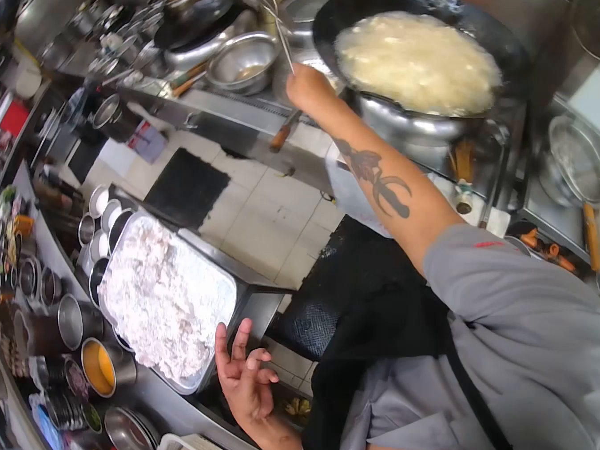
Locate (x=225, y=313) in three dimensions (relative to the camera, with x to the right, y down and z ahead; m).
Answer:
(-0.183, 0.208, 0.610)

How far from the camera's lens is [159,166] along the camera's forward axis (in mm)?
1940

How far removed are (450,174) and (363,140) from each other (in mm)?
573

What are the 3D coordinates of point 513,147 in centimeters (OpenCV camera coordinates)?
(71.3, -27.3, 69.1)

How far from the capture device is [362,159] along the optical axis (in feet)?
1.165

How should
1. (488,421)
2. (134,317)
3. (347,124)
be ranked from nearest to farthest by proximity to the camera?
(488,421) < (347,124) < (134,317)

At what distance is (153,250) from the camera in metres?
0.675

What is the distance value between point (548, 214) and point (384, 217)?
24.91 inches

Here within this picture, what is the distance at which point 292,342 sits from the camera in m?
1.380

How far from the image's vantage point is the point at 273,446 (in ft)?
1.061

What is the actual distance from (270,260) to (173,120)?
3.868ft

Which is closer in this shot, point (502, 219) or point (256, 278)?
point (502, 219)

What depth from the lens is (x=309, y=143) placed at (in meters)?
0.838

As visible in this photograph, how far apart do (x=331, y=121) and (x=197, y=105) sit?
83.0 centimetres

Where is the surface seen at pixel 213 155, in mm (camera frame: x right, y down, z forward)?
(-598, -465, 1746)

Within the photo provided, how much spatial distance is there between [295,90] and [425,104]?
0.417m

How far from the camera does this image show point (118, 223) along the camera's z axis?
726mm

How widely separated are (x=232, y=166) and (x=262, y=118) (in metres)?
0.883

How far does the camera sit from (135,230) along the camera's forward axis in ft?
2.374

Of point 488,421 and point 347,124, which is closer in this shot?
point 488,421

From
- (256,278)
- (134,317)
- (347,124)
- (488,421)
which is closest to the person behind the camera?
(488,421)

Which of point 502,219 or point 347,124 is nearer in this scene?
point 347,124

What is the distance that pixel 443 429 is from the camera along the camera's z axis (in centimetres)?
13.0
